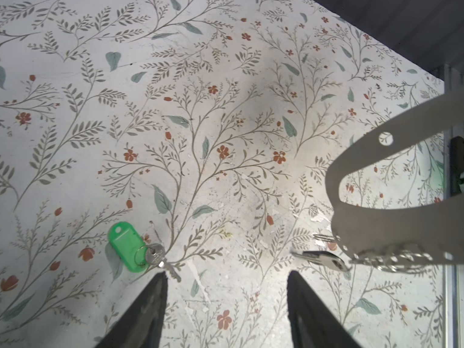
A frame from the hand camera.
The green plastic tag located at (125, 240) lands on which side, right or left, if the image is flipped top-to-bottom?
left
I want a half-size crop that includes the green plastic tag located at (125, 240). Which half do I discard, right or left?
right
